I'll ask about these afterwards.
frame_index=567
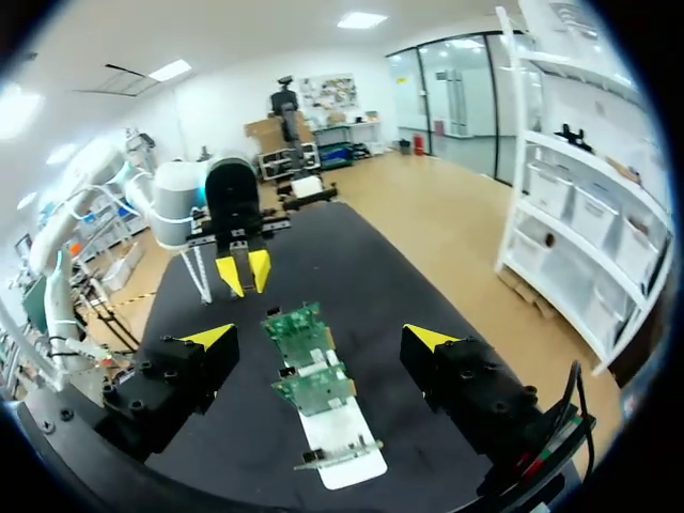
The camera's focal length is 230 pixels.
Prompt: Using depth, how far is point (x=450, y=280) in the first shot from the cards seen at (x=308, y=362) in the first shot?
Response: It's about 1.36 m.

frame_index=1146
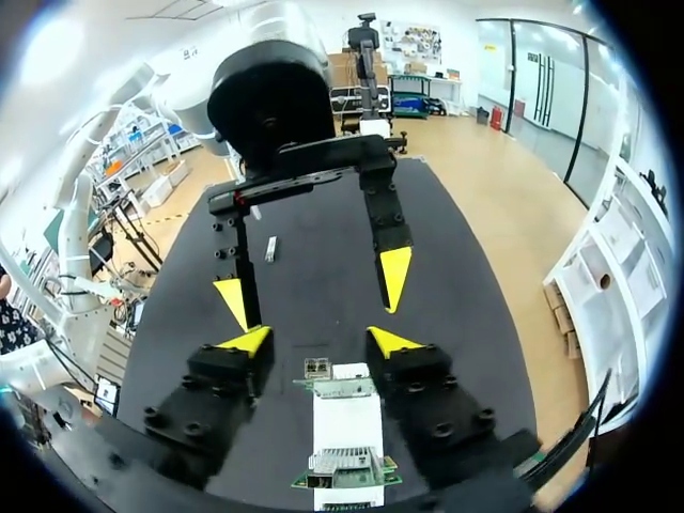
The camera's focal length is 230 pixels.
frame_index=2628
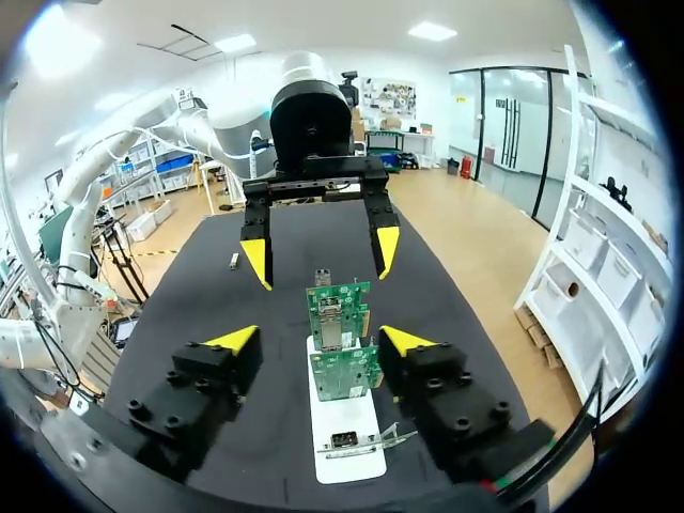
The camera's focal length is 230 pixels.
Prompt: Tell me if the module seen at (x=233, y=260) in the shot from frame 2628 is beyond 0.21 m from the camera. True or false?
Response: true

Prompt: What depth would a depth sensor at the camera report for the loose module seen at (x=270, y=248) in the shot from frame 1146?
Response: Close to 0.41 m.

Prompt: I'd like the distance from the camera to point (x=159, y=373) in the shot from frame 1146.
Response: Estimated at 0.26 m.

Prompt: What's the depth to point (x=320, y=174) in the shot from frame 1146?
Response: Point (x=320, y=174) in the shot from frame 1146 sits about 0.15 m away.

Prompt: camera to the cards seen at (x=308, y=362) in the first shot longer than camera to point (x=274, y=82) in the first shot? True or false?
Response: false

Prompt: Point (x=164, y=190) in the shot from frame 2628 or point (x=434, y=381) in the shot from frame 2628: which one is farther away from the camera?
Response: The farther one is point (x=164, y=190) in the shot from frame 2628.

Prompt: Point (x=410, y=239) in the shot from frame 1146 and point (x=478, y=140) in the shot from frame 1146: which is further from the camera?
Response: Point (x=478, y=140) in the shot from frame 1146 is deeper.

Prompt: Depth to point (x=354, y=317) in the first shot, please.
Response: Roughly 0.38 m.

